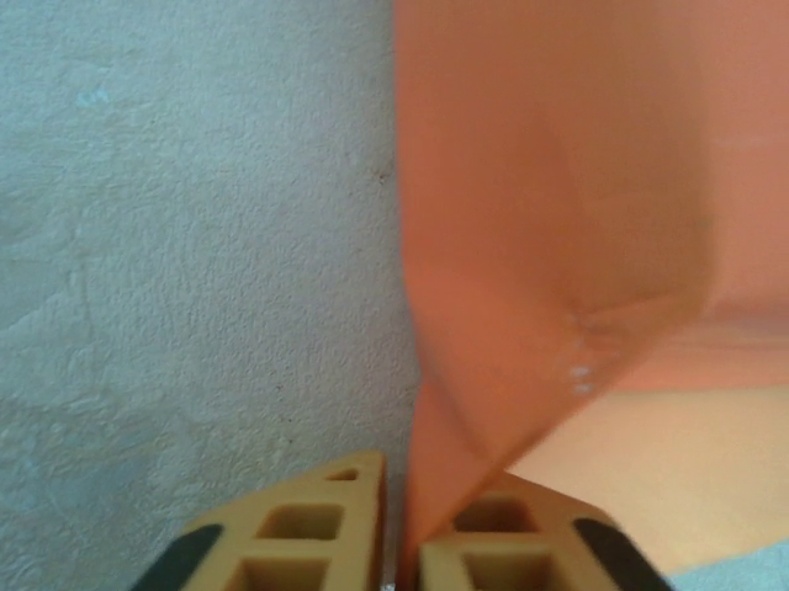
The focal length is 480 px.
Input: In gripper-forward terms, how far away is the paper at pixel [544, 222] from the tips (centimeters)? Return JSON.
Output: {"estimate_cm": 3.3}
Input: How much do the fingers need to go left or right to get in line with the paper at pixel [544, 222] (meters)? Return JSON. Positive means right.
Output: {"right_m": 0.033}
